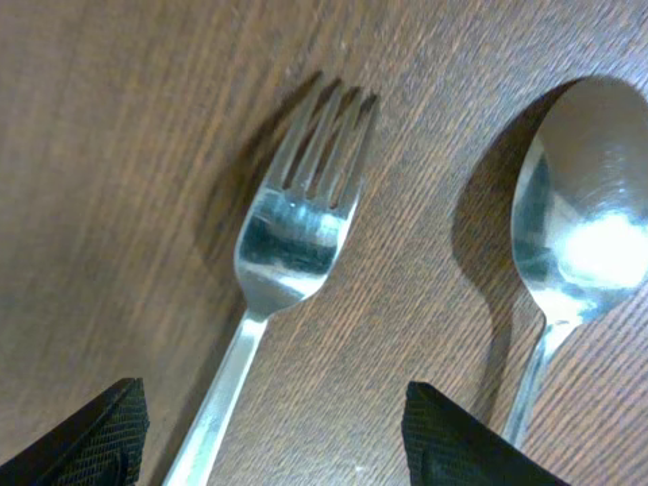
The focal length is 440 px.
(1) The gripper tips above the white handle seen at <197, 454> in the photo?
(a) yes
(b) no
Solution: a
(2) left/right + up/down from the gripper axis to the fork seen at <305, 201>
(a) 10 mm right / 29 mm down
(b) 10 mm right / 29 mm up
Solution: b
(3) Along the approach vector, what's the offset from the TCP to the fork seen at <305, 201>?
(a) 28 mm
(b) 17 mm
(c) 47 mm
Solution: c
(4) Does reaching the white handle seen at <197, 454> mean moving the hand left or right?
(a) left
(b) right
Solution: a
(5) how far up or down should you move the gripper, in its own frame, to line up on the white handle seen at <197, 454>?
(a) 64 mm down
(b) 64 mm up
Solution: a
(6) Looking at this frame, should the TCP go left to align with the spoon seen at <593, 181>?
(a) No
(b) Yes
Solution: a
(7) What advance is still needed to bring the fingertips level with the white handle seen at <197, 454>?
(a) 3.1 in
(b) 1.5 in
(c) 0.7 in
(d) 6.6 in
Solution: b
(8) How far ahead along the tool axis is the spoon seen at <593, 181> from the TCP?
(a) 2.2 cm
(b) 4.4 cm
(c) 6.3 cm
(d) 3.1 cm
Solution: b
